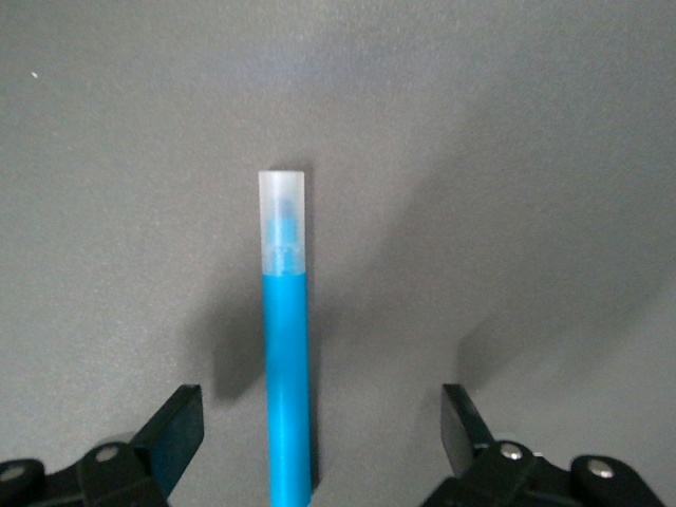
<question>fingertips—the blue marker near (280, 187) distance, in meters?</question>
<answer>0.088 m</answer>
